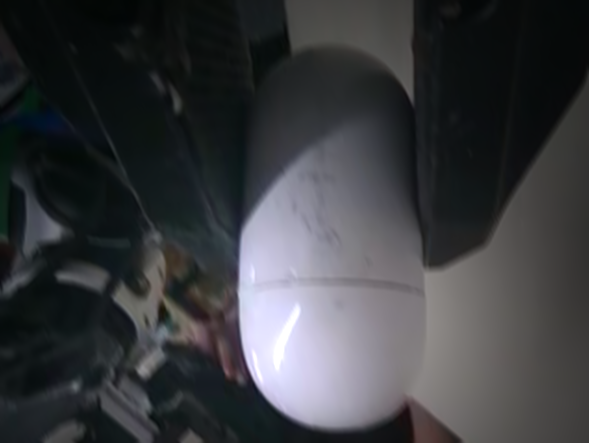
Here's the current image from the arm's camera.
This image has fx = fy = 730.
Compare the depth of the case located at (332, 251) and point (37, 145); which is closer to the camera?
the case located at (332, 251)
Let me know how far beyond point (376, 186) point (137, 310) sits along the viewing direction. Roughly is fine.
21 cm
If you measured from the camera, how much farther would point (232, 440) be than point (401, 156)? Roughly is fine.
10 cm
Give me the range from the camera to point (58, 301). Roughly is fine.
27 cm
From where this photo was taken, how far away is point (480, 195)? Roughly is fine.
7 cm
